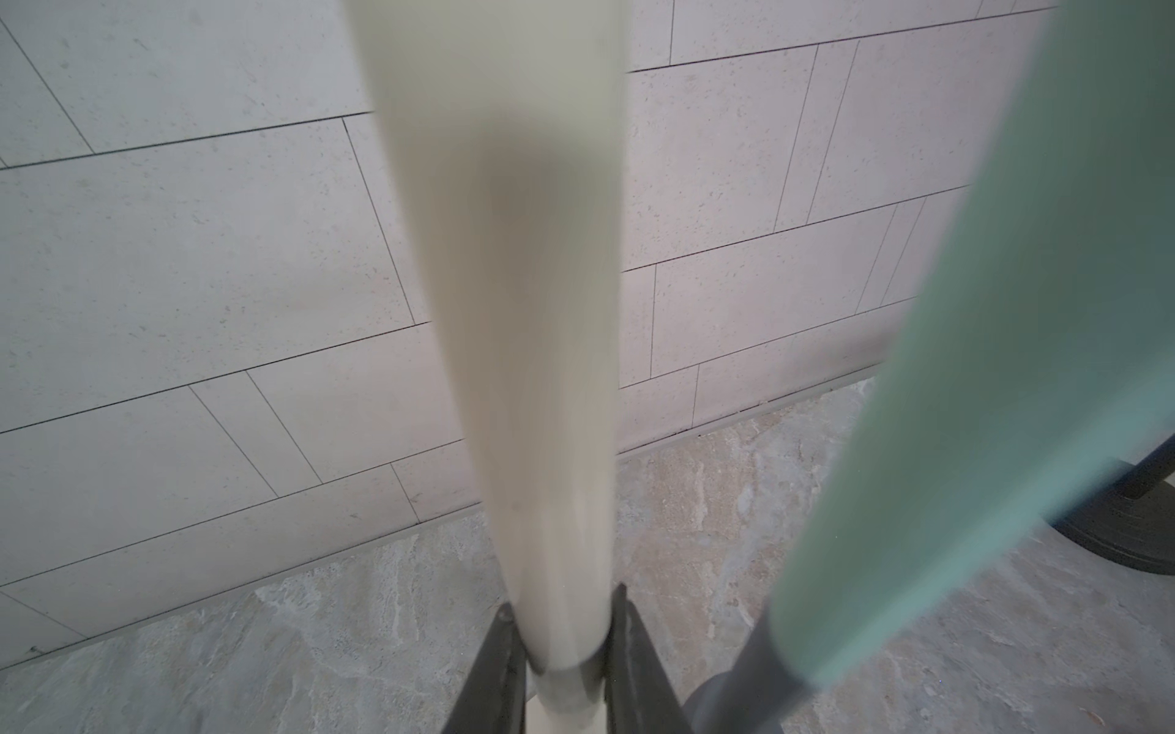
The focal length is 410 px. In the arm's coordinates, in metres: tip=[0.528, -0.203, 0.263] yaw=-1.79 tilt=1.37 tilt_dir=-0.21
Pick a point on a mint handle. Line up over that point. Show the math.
Mint handle: pixel (1017, 318)
Where the gripper would land: below the picture
Gap right in the picture ≈ 0.045 m
Gap up in the picture ≈ -0.013 m (measured parallel to the ground, though from here the point appears above the landing spot)
Picture right, in the arm's axes = (cos(yaw), sin(yaw)) = (cos(-1.79), sin(-1.79)) = (-0.217, -0.976)
Picture up, in the arm's axes = (-sin(yaw), cos(yaw)) = (0.976, -0.217)
Move = gap right × picture right + gap up × picture up = 0.045 × (-0.217, -0.976) + (-0.013) × (0.976, -0.217) = (-0.022, -0.041) m
New position = tip + move = (0.528, -0.203) + (-0.022, -0.041) = (0.506, -0.244) m
Distance to move = √((-0.022)² + (-0.041)²) = 0.047 m
Already lined up (within 0.02 m)? 0.047 ≥ 0.02, so no
